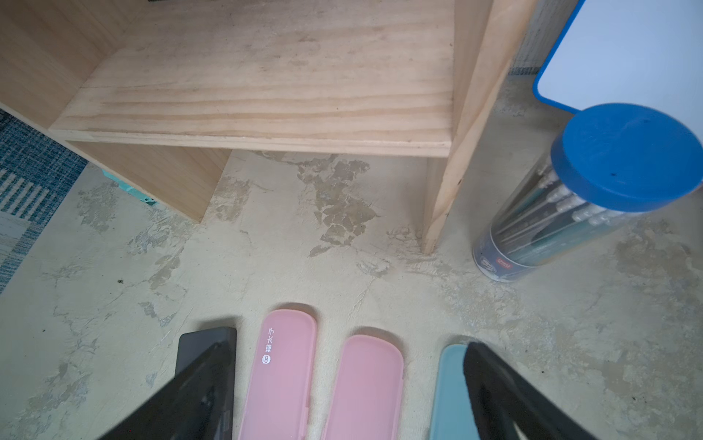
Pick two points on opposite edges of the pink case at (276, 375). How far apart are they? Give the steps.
Physical size: about 7.6 cm
Endpoints: (251, 373), (311, 379)
Size in the image = sqrt((311 - 251)^2 + (379 - 373)^2) = 60 px
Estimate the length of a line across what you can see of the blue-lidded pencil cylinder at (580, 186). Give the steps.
Physical size: about 7.2 cm
Endpoints: (556, 138), (604, 234)
Size in the image = sqrt((604 - 556)^2 + (234 - 138)^2) = 107 px
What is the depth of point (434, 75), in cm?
18.4
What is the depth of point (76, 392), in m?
0.352
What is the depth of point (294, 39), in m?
0.238
